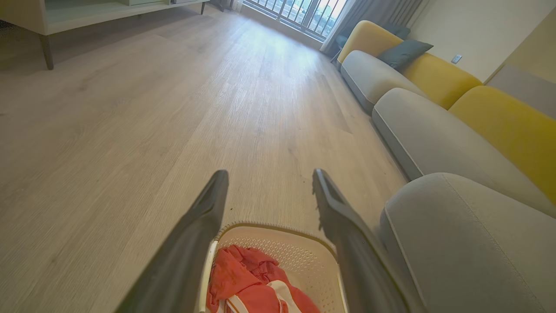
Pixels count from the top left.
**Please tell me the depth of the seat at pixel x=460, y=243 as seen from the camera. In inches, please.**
About 20.0 in.

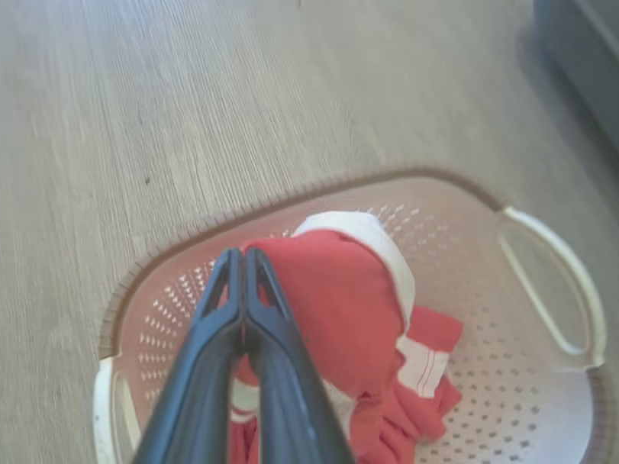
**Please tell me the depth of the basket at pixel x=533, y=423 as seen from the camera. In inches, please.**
About 11.5 in.

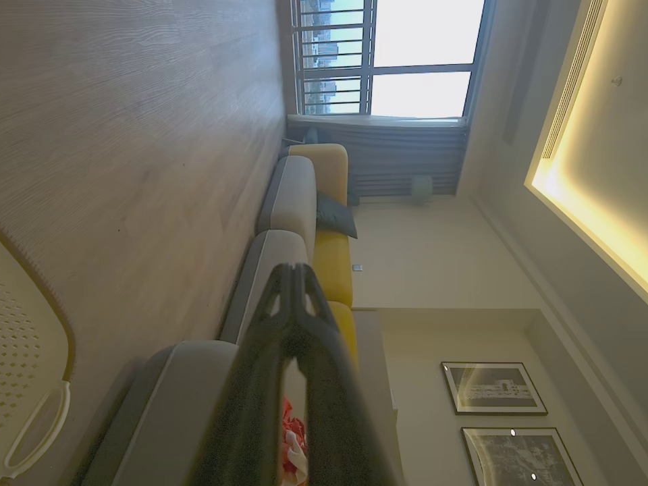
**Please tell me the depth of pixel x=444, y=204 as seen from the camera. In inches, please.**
About 178.9 in.

